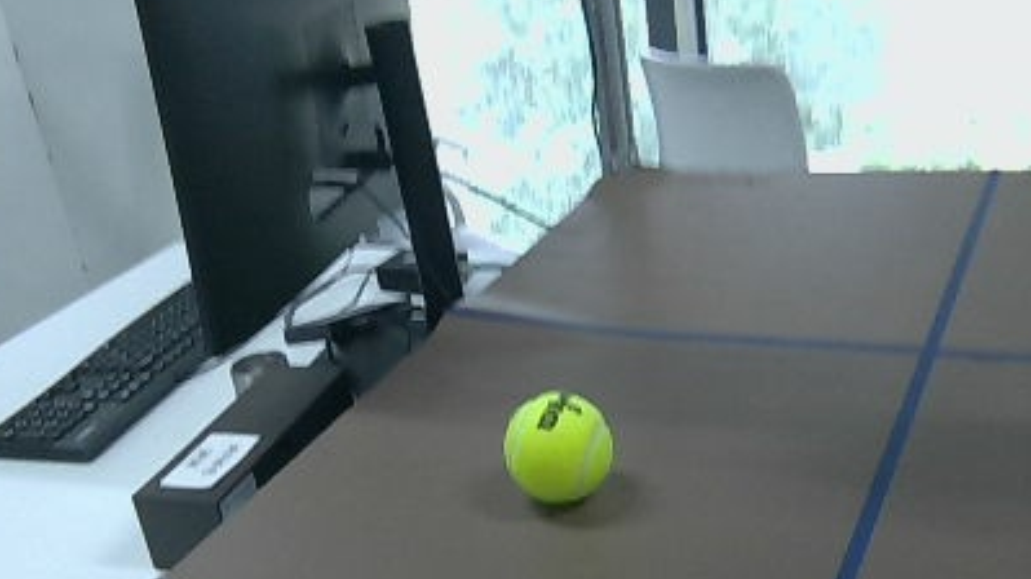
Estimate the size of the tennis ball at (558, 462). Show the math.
Actual size ≈ 6.9 cm
Opposite edges: (558, 391), (558, 502)
Size in pixels = 502 - 391 = 111 px
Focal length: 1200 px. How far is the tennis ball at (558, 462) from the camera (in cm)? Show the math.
Distance from the camera = focal length × actual size / size in pixels = 1200 × 6.9 / 111 = 74.6 cm
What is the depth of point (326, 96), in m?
1.128
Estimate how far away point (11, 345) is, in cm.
147.1
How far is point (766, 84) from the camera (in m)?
1.909
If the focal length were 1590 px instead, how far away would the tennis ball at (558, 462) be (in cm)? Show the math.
Distance from the camera = focal length × actual size / size in pixels = 1590 × 6.9 / 111 = 98.8 cm
